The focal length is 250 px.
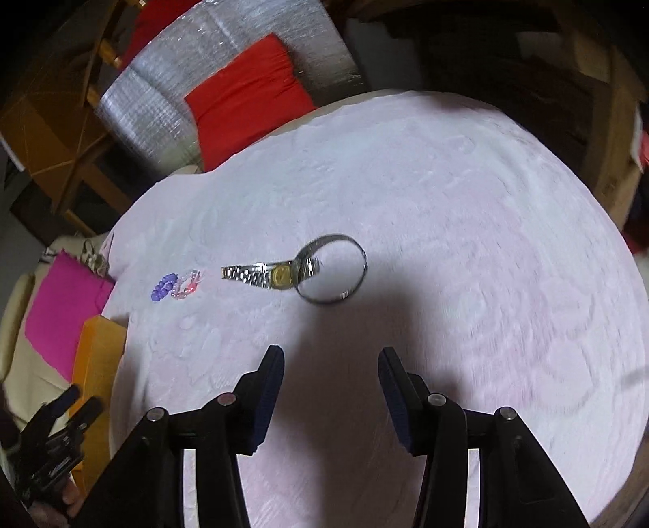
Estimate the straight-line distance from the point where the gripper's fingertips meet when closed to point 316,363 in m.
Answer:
0.036

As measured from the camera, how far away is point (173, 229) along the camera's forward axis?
43.6 cm

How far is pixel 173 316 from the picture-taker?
10.11 inches

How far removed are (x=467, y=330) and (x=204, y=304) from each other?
24.1 centimetres

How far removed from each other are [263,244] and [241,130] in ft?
1.925

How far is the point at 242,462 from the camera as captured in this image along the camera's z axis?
0.461ft

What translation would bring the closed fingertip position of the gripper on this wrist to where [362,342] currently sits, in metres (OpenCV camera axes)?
(0.021, -0.001, 0.026)

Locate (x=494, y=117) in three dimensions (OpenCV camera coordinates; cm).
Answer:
(22.1, -22.4, 21.7)

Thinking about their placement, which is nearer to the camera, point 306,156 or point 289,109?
point 306,156

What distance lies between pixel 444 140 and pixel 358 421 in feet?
0.923

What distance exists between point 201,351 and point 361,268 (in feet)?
0.545

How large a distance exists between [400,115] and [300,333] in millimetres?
322

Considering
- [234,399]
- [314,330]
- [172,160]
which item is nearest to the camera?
[234,399]

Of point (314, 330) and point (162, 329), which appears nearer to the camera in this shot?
point (314, 330)

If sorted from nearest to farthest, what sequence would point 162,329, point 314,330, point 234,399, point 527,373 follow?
point 234,399 → point 527,373 → point 314,330 → point 162,329

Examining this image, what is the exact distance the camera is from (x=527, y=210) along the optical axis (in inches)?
5.69

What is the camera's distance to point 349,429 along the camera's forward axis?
129mm

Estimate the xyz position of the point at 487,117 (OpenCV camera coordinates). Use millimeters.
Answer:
(208, -220, 219)

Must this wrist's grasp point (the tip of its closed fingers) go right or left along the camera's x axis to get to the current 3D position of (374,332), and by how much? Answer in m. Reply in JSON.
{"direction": "right", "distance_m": 0.028}

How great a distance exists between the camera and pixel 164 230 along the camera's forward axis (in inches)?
18.59

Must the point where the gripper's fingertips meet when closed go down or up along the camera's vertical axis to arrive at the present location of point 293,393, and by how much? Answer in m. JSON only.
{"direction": "down", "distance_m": 0.035}

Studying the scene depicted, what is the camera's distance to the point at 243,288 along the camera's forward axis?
8.99 inches

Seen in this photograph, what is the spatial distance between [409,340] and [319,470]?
0.097m

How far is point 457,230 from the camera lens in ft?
0.539

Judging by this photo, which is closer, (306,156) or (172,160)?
(306,156)

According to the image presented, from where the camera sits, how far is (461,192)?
0.179 meters

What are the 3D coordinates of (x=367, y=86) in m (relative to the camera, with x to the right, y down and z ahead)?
(0.143, -0.730, 0.688)
